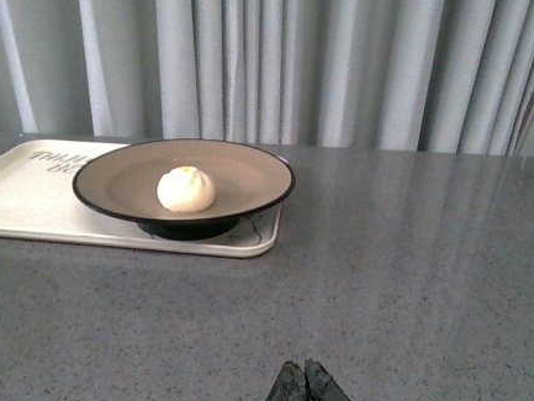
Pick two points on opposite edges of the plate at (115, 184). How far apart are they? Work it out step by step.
Physical span ≈ 21.1 cm
Edge pixels: (74, 189), (292, 189)
Apparent span = 292 - 74 = 218 px
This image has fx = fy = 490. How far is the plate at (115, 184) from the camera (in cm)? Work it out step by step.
Depth = focal length · physical span / apparent span = 490 · 21.1 / 218 = 47.4 cm
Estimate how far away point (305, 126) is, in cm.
76.7
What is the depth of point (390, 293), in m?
0.419
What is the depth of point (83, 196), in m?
0.459
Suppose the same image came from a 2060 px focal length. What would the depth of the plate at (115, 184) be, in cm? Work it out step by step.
Depth = focal length · physical span / apparent span = 2060 · 21.1 / 218 = 199.4 cm
